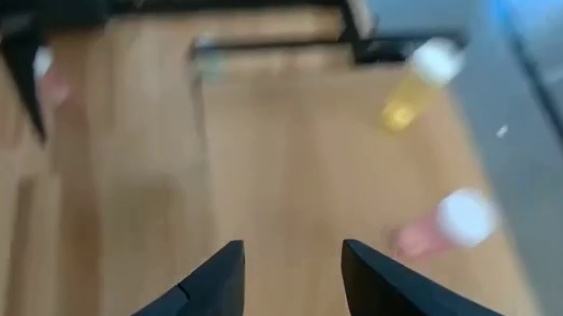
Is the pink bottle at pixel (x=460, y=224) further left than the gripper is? No.
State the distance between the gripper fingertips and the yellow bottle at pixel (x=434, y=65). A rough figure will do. 16 cm.
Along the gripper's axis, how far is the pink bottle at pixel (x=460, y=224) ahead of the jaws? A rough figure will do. 6 cm.
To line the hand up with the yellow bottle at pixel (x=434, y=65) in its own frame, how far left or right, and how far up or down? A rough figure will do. Right: 9 cm, up: 6 cm.
